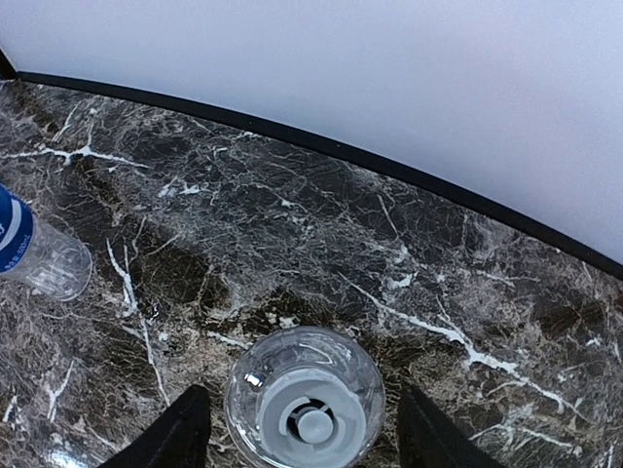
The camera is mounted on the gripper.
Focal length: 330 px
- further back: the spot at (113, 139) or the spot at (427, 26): The spot at (113, 139)
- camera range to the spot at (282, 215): 30.8 cm
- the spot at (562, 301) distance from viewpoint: 28.2 cm
